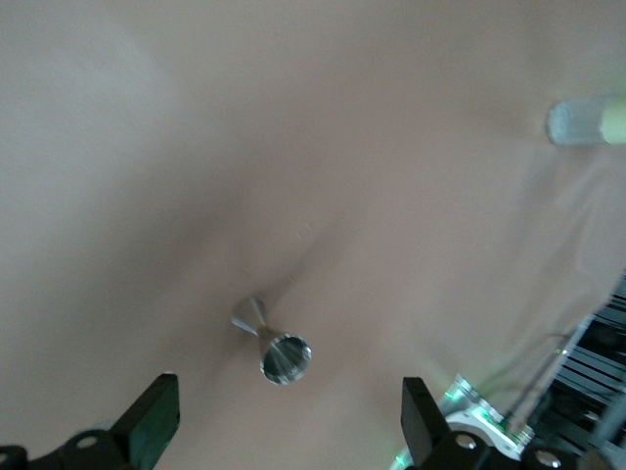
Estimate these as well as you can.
I need to know if pixel (282, 326) is closer than 19cm to the camera. (Y/N)
N
I need to know if pixel (346, 197) is closer than 20cm to the camera. (Y/N)
N
I need to know if pixel (408, 90) is closer than 100cm to the camera. (Y/N)
Y
